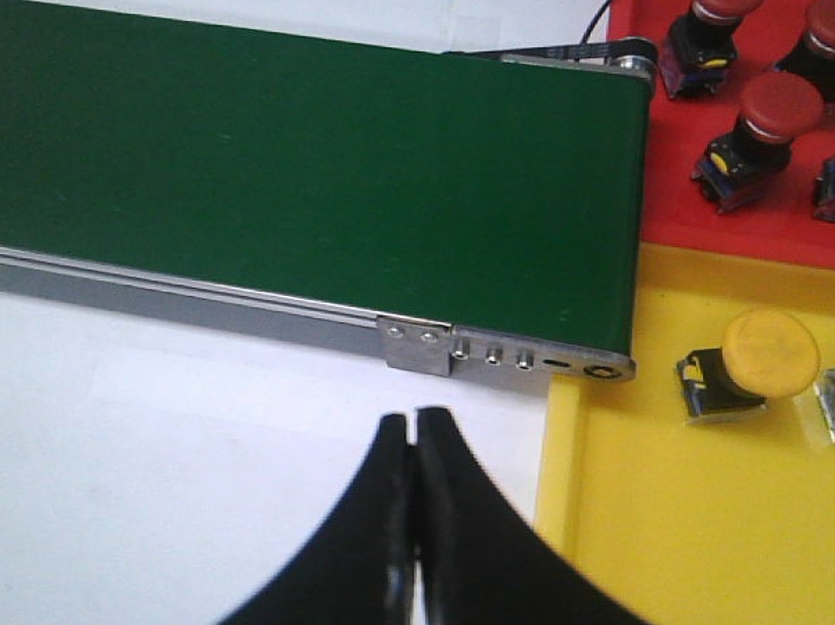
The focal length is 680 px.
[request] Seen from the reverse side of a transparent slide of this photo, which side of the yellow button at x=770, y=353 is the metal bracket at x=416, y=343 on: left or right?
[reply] Right
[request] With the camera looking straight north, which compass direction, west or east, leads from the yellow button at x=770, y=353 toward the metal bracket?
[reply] West
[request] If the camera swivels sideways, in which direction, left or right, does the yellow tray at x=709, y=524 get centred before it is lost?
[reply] Right
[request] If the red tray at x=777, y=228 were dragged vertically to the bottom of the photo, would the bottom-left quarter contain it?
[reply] No
